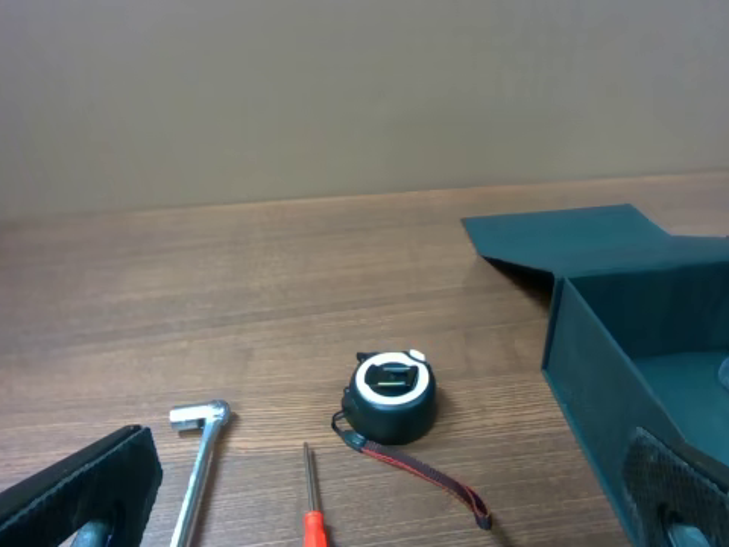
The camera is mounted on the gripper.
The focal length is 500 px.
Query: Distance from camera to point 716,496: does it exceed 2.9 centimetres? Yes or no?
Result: yes
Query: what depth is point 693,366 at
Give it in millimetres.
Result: ~326 millimetres
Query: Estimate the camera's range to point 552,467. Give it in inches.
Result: ~10.8 inches
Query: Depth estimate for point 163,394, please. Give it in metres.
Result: ~0.349 metres
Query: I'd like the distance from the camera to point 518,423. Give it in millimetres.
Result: ~301 millimetres
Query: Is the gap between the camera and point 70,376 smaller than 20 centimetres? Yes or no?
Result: no
